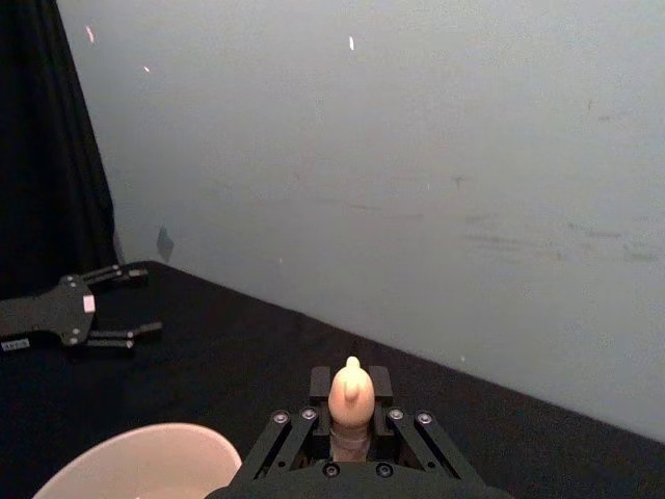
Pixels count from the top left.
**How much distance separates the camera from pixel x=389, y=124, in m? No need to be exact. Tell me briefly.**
The distance between the lens and pixel x=389, y=124 is 0.44 meters.

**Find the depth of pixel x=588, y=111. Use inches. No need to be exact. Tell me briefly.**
Seen from the camera, pixel x=588, y=111 lies at a depth of 13 inches.

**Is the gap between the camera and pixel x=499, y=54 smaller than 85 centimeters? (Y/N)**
Y

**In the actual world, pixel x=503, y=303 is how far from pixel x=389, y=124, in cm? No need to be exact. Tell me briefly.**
Straight-line distance, pixel x=503, y=303 to pixel x=389, y=124: 22 centimeters.

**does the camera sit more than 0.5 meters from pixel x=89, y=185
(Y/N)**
Y

